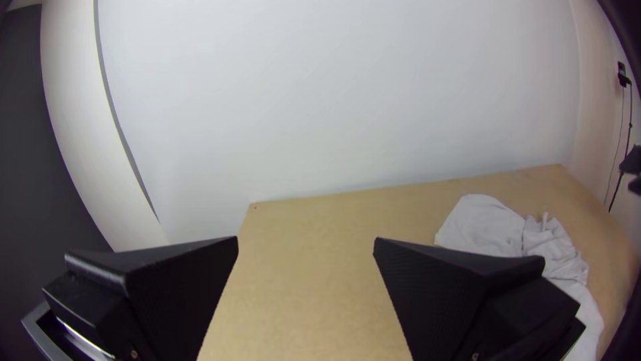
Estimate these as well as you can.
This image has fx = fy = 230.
What's the range from the camera to the point at (141, 320)?
=> 3.8 cm.
how far between the point at (326, 99) and the point at (141, 320)
=> 54.0 cm.
is the camera less than 23 cm away from the point at (240, 345)
=> No.
How far would I have to move to get from the point at (416, 220) to the point at (207, 49) in a straight line?
=> 64.0 cm.
The point at (140, 134) vs the point at (416, 220): is the first one nearer the camera?
=> No.
